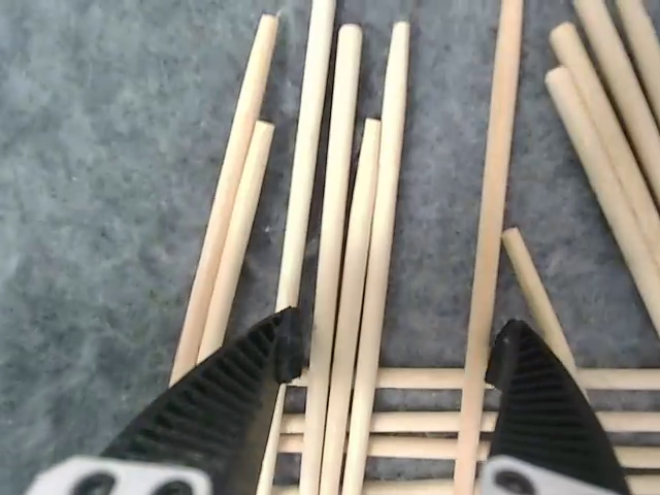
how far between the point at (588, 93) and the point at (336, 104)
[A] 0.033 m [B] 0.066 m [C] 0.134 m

[B]

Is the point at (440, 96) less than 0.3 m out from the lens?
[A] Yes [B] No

[A]

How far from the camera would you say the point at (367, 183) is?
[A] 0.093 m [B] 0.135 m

[B]

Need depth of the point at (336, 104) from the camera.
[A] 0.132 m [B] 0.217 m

[A]

